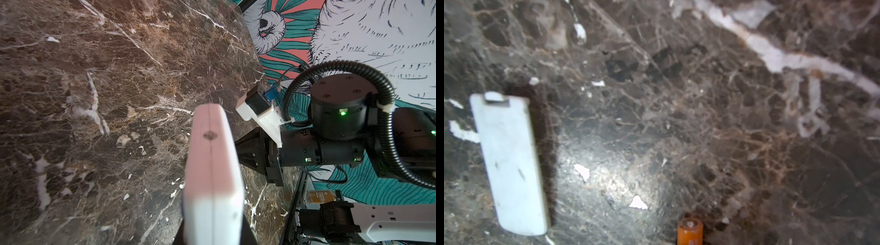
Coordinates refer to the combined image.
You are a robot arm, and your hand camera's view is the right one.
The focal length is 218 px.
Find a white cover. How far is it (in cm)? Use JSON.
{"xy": [510, 161], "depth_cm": 9.2}
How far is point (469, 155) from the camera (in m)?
0.104
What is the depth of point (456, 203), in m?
0.110
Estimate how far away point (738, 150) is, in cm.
8.7
